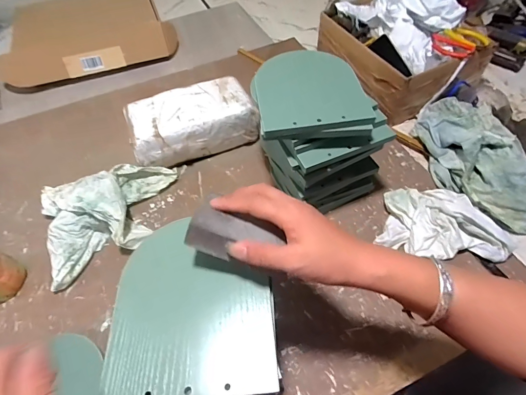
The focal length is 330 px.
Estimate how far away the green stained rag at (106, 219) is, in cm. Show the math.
Edge pixels: (43, 187), (168, 186)
Physical size ≈ 21.7 cm
Size in the image = √((168 − 43)² + (187 − 186)²) = 125 px
Distance from the camera = focal length × physical size ÷ size in the image = 330 × 21.7 ÷ 125 = 57.3 cm
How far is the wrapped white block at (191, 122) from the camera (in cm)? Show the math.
Edge pixels: (129, 141), (255, 106)
Physical size ≈ 26.2 cm
Size in the image = √((255 − 129)² + (141 − 106)²) = 131 px
Distance from the camera = focal length × physical size ÷ size in the image = 330 × 26.2 ÷ 131 = 66.0 cm
